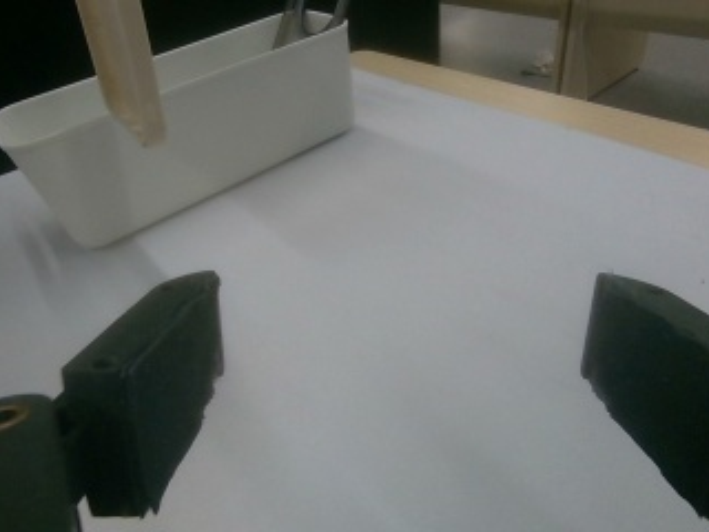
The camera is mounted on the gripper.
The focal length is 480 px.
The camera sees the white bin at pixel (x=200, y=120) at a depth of 361 mm.
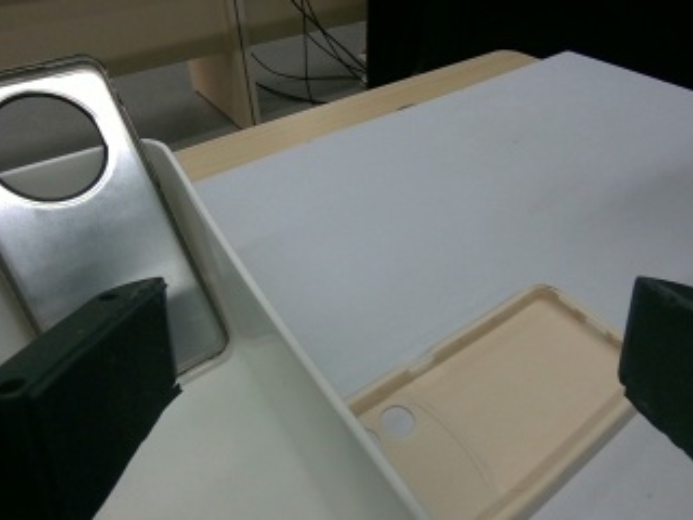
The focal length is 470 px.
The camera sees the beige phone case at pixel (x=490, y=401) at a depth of 237 mm.
